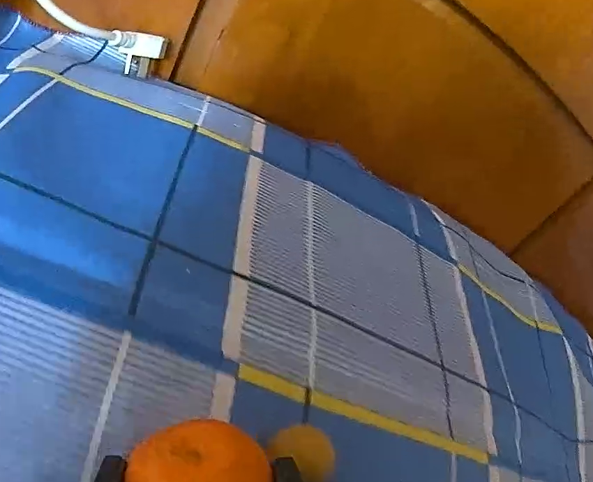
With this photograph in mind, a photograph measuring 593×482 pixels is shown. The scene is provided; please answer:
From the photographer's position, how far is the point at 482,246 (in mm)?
402

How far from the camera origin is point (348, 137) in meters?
0.36

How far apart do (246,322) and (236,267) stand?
2.9 cm

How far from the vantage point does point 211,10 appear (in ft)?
0.95

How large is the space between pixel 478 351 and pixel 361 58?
0.23m

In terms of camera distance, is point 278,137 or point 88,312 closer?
point 88,312

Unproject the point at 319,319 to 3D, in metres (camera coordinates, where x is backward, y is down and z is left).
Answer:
(-0.202, 0.037, -0.011)

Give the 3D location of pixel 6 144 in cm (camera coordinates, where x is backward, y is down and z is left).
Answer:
(-16.6, -5.4, 13.0)

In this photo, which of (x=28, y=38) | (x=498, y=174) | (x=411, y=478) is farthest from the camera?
(x=498, y=174)

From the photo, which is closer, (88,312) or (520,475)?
(88,312)

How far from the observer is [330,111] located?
34.9cm

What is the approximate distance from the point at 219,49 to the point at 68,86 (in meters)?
0.12

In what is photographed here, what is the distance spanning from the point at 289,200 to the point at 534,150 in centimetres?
27.0

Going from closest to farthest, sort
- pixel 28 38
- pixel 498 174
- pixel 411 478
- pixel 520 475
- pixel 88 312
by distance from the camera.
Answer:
pixel 88 312, pixel 411 478, pixel 520 475, pixel 28 38, pixel 498 174

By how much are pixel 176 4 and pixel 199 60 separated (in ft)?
0.17

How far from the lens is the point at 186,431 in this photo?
0.10 m

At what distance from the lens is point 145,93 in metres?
0.27

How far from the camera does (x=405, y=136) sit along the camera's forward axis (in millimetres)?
364

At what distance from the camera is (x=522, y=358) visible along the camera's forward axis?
31.5 cm

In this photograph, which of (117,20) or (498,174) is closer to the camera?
(117,20)

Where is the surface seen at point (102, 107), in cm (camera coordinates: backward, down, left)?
(-23.0, -8.6, 10.8)

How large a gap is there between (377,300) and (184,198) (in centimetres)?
11.8

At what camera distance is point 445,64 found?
1.049 feet
